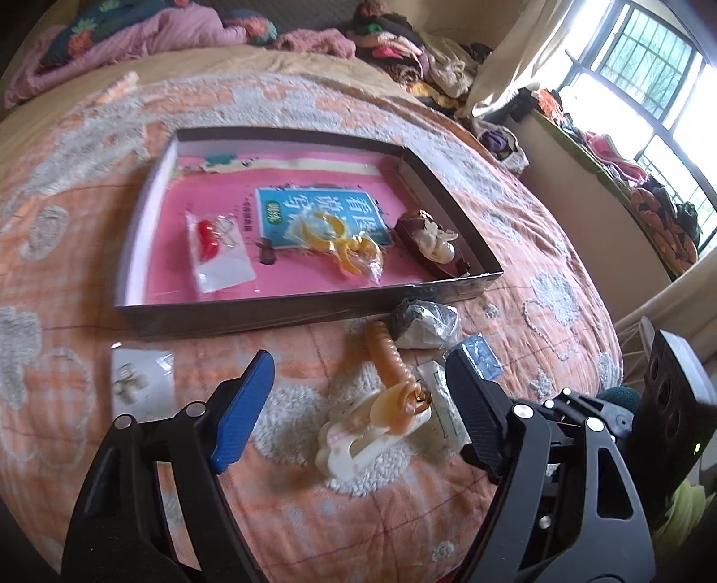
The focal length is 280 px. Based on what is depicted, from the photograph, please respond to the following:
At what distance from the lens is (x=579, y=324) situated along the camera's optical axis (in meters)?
0.323

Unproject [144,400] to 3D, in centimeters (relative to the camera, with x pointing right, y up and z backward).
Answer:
(-11.3, -6.1, -10.5)

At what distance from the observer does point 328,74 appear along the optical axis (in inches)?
27.69

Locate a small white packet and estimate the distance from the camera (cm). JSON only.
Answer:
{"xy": [141, 381], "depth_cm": 10.9}

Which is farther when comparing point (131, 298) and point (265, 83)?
point (265, 83)

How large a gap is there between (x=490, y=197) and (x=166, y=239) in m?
0.484

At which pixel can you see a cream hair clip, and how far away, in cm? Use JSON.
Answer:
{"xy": [359, 442], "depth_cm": 13.0}

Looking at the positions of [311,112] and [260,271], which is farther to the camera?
[311,112]

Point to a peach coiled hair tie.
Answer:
(390, 359)

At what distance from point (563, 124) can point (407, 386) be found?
2.116 m

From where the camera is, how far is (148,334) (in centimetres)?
12.9

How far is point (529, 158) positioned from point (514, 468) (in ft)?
6.404

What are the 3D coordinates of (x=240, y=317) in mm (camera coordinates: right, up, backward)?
(-67, -18, -147)

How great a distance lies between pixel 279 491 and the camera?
118 mm

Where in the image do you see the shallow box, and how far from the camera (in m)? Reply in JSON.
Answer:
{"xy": [278, 310], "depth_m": 0.154}

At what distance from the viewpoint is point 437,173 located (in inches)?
15.83

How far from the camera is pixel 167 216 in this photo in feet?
0.623

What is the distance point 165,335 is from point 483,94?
1.852 m

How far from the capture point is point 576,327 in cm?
31.5

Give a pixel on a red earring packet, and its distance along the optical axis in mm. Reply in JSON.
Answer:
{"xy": [218, 251], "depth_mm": 173}

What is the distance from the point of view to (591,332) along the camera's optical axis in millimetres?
324

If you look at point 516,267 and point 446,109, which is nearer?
point 516,267
